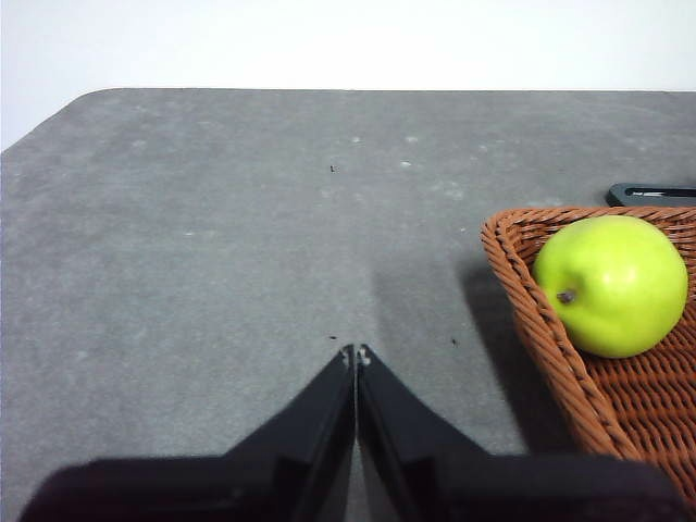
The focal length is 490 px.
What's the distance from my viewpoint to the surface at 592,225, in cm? 25.6 cm.
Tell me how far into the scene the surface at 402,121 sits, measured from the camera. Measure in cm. 63.3 cm.
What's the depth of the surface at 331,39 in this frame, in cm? 70.0 cm.
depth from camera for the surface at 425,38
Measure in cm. 71.0 cm.
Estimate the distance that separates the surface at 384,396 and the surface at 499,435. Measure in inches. 6.7 in.
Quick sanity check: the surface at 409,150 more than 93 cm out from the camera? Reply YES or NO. NO.
